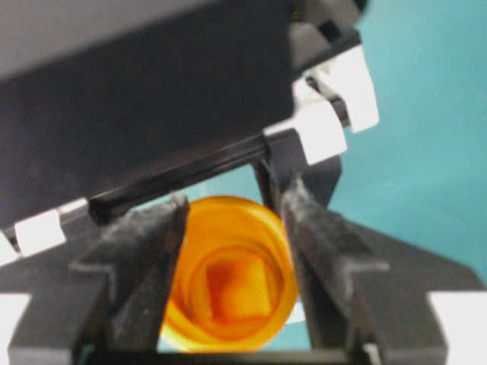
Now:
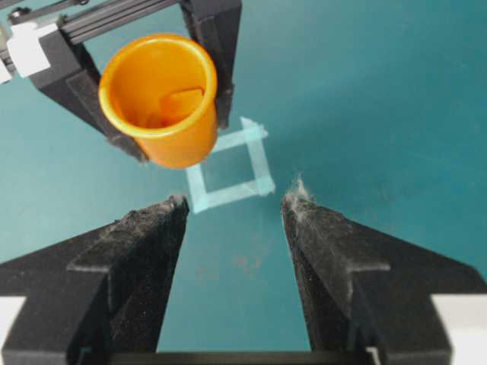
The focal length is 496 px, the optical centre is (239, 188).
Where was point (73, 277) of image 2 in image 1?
on the gripper
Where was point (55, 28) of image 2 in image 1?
[82, 204]
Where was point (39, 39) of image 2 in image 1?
[59, 218]
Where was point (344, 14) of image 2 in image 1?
[419, 96]
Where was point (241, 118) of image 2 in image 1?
hidden
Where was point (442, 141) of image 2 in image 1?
out of view
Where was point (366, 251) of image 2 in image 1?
on the gripper
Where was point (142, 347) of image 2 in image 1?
on the gripper
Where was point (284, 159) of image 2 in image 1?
hidden
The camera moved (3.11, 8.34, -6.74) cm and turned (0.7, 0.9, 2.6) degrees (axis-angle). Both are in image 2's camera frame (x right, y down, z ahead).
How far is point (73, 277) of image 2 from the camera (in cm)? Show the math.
Same point in image 1: it moves with the camera, so can't triangulate
Depth by eye ≈ 8.7 cm
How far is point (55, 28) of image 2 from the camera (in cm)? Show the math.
Same point in image 1: (82, 204)
Lens distortion: small
With the camera's turn undone = (82, 204) rotated by (-0.7, -0.9, -2.6) degrees = (74, 217)
Parallax in y = 217 - 28 = 189 px
Pixels from centre = 217 - 188 = 29 px
Depth = (focal length · move down - pixels from centre · move ahead) / parallax = (496 · 8.34 - 29 · (-6.74)) / 189 = (4136.64 - (-195.46)) / 189 = 4332.1 / 189 = 22.9 cm
